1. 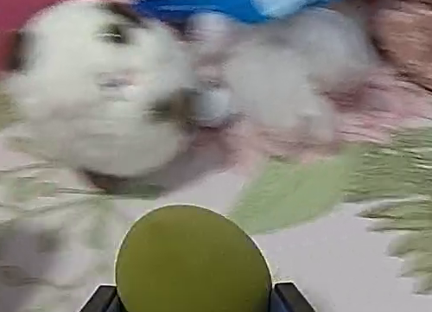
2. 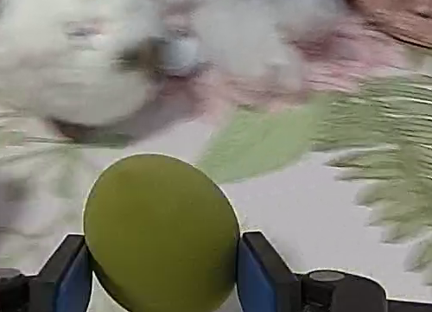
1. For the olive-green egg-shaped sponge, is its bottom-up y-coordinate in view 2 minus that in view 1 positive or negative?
positive
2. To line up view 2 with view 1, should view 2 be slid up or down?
down
